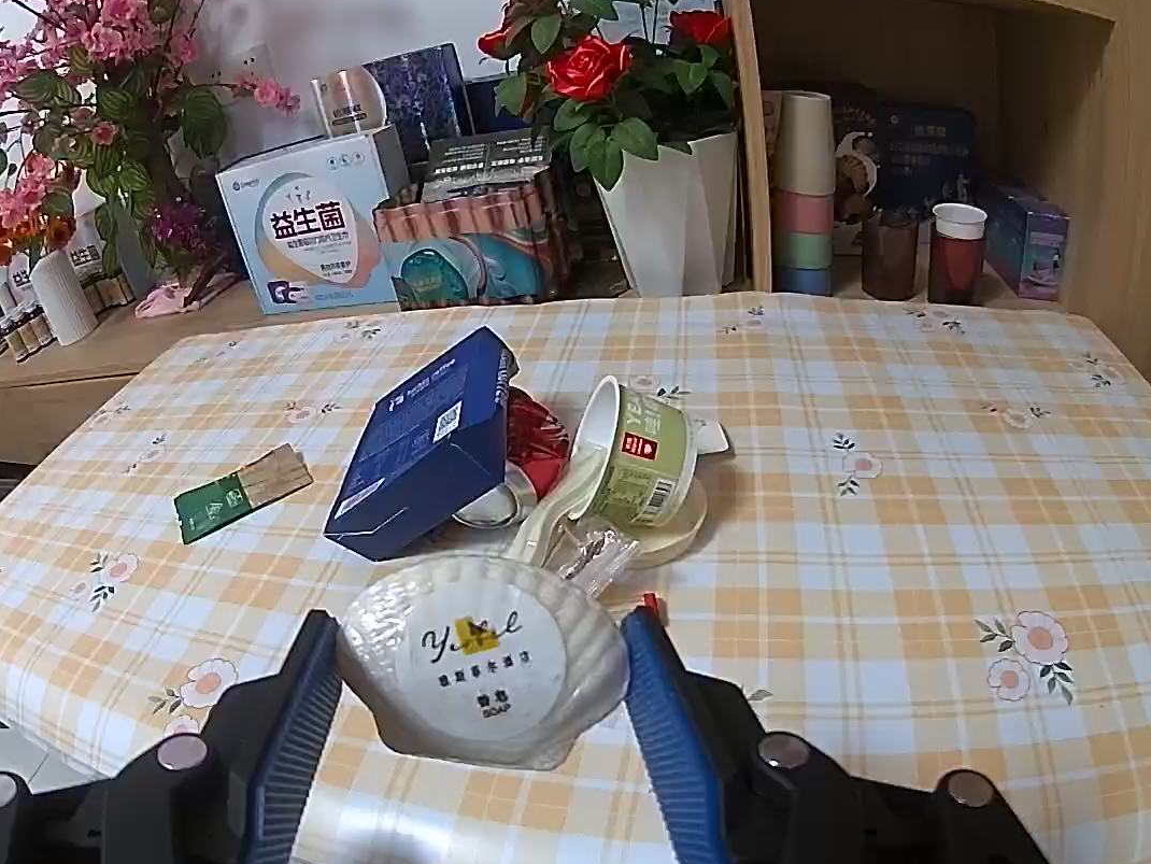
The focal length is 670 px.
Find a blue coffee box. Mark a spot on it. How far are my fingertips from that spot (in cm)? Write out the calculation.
Where the fingertips would meet: pixel (488, 646), depth ~ 12.9 cm
Blue coffee box: pixel (429, 450), depth ~ 36.3 cm
Ahead = object depth - fingertip depth = 36.3 - 12.9 = 23.4 cm
Right of the fingertips ~ -3.0 cm
Down from the fingertips ~ -4.3 cm
Straight-line distance = sqrt(ahead**2 + right**2 + down**2) = sqrt(23.4**2 + (-3.0)**2 + (-4.3)**2) = 24.0 cm
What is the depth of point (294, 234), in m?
0.878
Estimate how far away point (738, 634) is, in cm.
32.5
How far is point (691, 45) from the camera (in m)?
0.550
